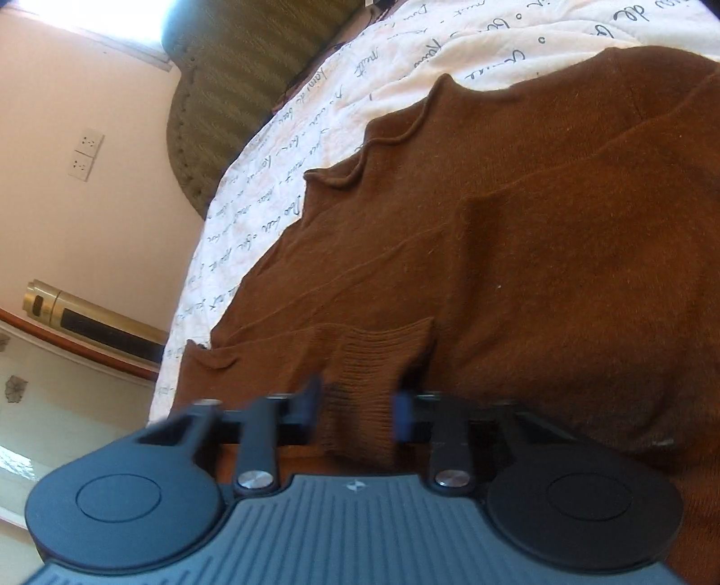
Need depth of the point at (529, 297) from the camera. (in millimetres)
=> 111 millimetres
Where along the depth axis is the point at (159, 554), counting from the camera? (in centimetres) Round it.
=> 3 centimetres
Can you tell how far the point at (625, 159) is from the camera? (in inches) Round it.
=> 3 inches
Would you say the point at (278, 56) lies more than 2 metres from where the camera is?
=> nope
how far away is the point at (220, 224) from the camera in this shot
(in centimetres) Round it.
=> 52 centimetres
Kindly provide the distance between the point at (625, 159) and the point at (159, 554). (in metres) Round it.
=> 0.17 metres
